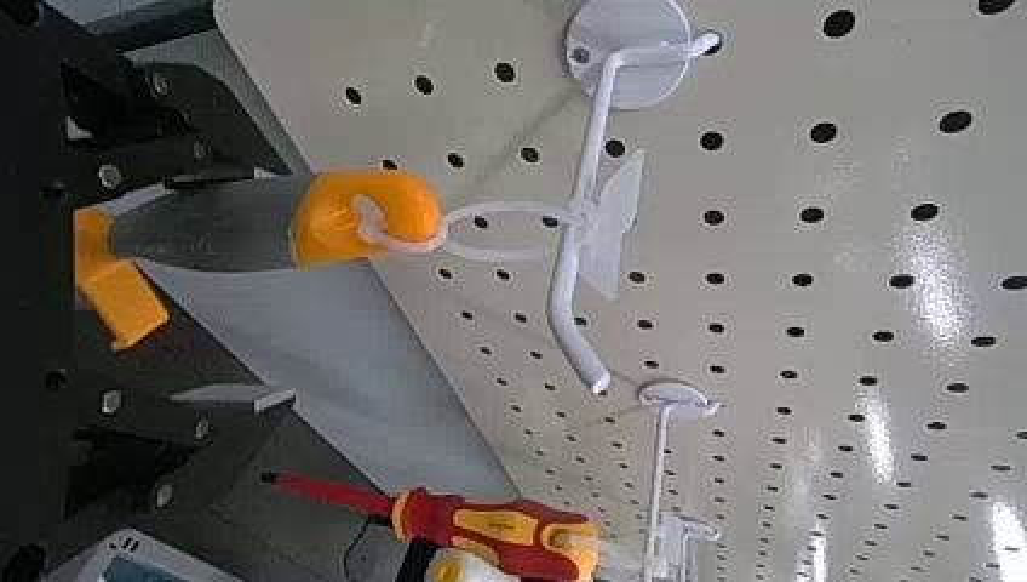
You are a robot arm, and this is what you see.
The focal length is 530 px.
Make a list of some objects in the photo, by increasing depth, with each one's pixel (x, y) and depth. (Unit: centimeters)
white metal hook: [587, 364], 8.1 cm
white pegboard: [827, 243], 16.8 cm
white metal hook: [672, 398], 25.7 cm
white metal hook: [693, 529], 37.7 cm

